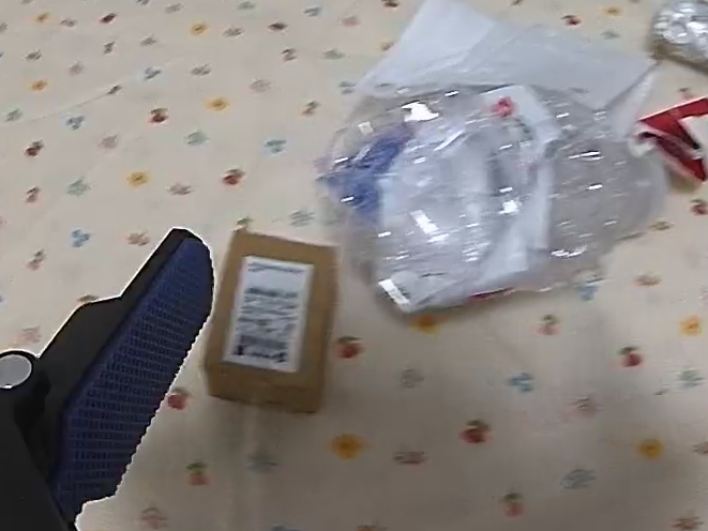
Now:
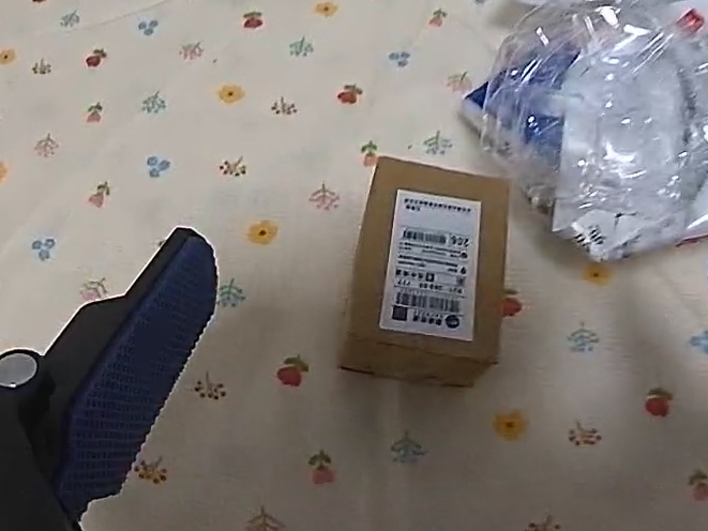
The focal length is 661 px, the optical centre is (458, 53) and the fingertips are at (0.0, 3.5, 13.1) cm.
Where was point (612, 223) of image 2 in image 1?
[418, 281]
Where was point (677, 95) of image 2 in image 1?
[487, 173]
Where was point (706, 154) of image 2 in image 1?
[504, 223]
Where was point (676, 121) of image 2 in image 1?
[484, 195]
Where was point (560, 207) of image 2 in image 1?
[378, 268]
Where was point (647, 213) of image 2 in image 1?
[451, 273]
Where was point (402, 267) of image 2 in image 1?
[244, 315]
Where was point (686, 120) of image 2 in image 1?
[493, 193]
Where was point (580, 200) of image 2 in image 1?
[390, 263]
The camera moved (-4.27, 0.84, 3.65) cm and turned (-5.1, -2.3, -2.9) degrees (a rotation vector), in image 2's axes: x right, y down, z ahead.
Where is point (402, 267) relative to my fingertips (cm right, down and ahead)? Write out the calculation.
Same point in image 1: (244, 315)
Lens distortion: too large to triangulate
Depth ≈ 13.3 cm
Right of the camera ≈ -1.2 cm
Down from the camera ≈ 4.5 cm
Offset = (right, down, depth) − fingertips = (-1.2, 4.5, 13.3) − (0.0, 3.5, 13.1) = (-1.2, 1.0, 0.2) cm
Would the fingertips close on that exact spot? maybe
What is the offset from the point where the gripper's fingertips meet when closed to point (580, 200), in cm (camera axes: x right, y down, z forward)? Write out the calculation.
Same point in image 1: (390, 263)
Lens distortion: small
With the camera's turn undone = (390, 263) rotated by (5.1, 2.3, 2.9) degrees = (409, 196)
Disparity in x = 409 − 580 = -171 px
Pixels from centre = 409 − 458 = -49 px
Depth = (focal length × move right − pixels from centre × move ahead) / disparity = (661 × (-4.27) − (-49) × 3.65) / (-171) = (-2822.47 − (-178.85)) / (-171) = -2643.62 / (-171) = 15.5 cm
Right of the camera = (x − centre x) × depth / focal length = (580 − 458) × 15.5 / 661 = 2.9 cm
Down from the camera = (y − centre y) × depth / focal length = (200 − 53) × 15.5 / 661 = 3.4 cm
Offset = (right, down, depth) − fingertips = (2.9, 3.4, 15.5) − (0.0, 3.5, 13.1) = (2.9, -0.1, 2.4) cm
Would the fingertips close on that exact spot? no
